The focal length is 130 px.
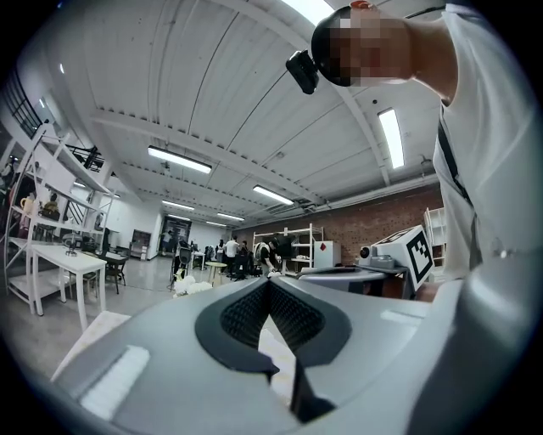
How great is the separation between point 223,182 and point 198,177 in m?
0.711

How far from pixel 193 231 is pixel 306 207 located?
5.325 meters

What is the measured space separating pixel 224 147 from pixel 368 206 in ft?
12.199

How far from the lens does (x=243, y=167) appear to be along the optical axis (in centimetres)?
244.2

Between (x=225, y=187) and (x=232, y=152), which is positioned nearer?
(x=232, y=152)

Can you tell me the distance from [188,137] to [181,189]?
9.520 ft

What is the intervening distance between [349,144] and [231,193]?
3595 mm

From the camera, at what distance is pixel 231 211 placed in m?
5.819

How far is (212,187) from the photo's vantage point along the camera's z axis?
382.7 centimetres

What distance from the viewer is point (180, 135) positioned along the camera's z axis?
1.713 metres

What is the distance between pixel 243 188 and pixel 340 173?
265.9 cm

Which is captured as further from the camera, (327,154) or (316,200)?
(316,200)

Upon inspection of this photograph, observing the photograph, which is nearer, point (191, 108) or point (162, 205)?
point (191, 108)

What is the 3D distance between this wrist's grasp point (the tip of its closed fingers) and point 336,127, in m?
2.263

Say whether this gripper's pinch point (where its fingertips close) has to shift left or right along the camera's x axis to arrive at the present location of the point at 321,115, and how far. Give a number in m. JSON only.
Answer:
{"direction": "right", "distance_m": 0.691}

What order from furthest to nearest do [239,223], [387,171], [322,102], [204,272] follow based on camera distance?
[239,223] > [204,272] > [387,171] > [322,102]

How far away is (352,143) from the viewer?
1808 mm

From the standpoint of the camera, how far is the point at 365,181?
274.1cm

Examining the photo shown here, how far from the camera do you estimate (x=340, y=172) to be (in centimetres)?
262.8

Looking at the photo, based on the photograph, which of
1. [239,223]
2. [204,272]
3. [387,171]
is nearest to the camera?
[387,171]

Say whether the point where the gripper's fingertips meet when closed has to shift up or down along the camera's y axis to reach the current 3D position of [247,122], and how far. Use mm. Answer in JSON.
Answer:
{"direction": "up", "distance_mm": 1457}

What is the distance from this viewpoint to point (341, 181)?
293.9 centimetres

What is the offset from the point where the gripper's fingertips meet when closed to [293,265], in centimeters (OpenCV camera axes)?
(78.1, 169.1, 424.5)

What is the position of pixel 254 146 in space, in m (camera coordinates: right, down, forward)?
(-0.303, -1.263, 2.148)

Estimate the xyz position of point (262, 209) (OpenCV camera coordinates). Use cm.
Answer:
(-32.6, -27.3, 502.9)

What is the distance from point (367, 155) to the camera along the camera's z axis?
1965 millimetres

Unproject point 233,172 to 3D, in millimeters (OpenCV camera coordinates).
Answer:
(-911, -1069, 3004)
